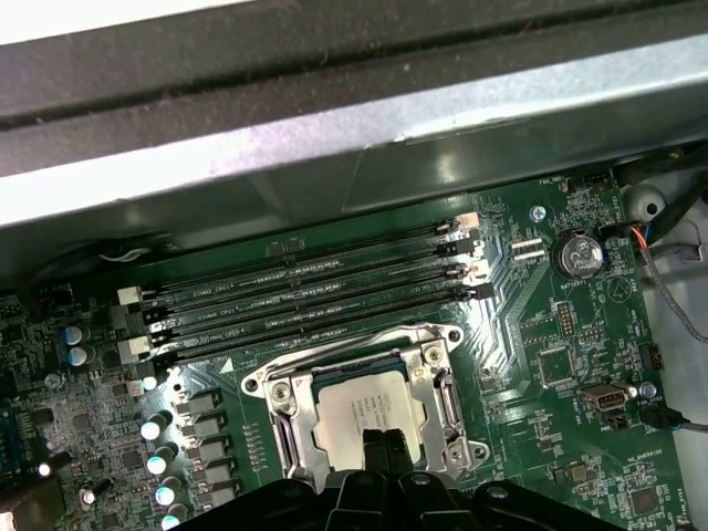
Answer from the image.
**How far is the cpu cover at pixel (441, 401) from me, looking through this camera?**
The depth is 19.5 cm.

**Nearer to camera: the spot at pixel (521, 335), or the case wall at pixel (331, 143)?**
The case wall at pixel (331, 143) is closer.

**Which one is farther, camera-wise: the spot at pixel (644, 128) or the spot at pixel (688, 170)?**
I'd go with the spot at pixel (688, 170).

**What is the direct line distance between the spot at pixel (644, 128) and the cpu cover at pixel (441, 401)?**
The distance is about 13.2 cm.

